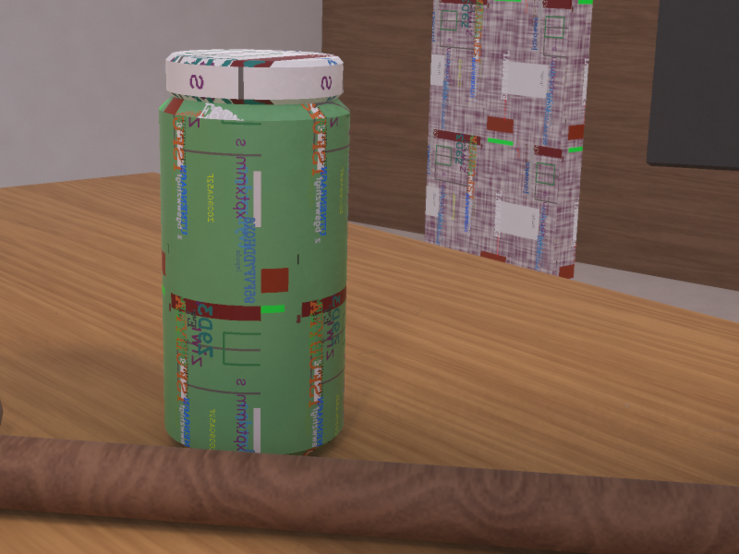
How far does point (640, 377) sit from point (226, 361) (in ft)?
0.723

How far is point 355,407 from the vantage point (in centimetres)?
51.1

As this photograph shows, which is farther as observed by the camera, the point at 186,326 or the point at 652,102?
the point at 186,326

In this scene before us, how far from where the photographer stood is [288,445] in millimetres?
444

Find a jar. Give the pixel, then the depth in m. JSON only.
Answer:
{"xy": [254, 249], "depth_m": 0.422}

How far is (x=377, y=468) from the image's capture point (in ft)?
1.266

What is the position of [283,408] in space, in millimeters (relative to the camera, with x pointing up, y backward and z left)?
(-49, -440, 32)

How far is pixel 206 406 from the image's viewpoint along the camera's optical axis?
1.444 ft

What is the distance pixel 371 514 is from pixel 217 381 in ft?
0.289

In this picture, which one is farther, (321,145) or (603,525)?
(321,145)

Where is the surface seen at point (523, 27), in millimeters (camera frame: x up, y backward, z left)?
(400, -1905, -246)

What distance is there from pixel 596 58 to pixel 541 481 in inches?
125.14

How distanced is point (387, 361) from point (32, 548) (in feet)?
0.754

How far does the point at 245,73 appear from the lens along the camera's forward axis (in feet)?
1.344

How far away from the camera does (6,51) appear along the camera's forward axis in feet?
9.987

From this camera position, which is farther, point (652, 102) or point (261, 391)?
point (261, 391)

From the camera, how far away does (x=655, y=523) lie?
370mm

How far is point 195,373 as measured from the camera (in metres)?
0.439
